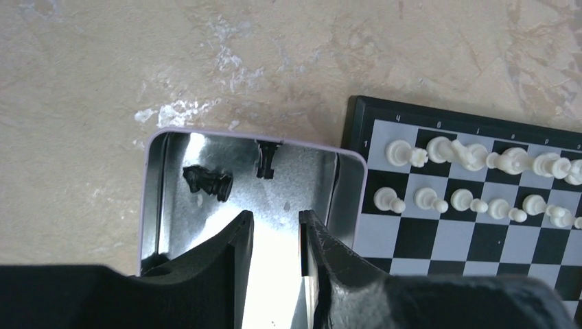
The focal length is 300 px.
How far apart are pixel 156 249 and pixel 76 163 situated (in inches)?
2.83

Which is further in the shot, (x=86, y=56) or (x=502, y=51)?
(x=502, y=51)

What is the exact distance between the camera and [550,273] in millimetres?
245

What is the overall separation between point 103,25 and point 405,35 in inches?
7.57

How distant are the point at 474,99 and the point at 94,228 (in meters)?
0.283

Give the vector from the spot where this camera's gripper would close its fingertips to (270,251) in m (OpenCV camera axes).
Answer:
(-0.010, 0.035, 0.062)

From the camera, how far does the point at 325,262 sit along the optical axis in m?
0.081

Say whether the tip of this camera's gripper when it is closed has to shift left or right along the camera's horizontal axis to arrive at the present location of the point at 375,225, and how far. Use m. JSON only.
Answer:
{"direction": "right", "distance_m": 0.063}

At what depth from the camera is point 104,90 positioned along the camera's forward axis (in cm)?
17.5

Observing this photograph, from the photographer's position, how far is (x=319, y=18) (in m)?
0.192

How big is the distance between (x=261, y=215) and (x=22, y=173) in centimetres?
14.6

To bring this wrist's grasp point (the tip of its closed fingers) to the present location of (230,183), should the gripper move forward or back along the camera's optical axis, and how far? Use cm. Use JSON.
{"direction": "forward", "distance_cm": 4.2}

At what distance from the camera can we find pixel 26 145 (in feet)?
0.566

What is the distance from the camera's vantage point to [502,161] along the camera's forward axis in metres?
0.211

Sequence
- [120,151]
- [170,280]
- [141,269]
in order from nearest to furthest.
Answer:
[170,280], [141,269], [120,151]

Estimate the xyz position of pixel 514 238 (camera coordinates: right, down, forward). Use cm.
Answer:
(17.4, 5.7, 23.1)

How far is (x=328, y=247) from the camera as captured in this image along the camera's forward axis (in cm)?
9.4

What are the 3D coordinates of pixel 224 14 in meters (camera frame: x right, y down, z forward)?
(-0.044, -0.094, 0.181)

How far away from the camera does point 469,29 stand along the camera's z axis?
0.700ft

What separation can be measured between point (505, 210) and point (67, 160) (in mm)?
304

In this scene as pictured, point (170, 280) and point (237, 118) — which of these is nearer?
point (170, 280)

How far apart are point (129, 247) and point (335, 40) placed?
0.637ft

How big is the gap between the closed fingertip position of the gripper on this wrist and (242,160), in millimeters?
62

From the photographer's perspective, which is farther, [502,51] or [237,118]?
[502,51]

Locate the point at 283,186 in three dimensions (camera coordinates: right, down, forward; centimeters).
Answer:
(-0.8, 1.3, 20.4)

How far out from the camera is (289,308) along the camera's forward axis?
218mm

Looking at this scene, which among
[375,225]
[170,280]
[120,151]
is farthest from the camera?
[375,225]
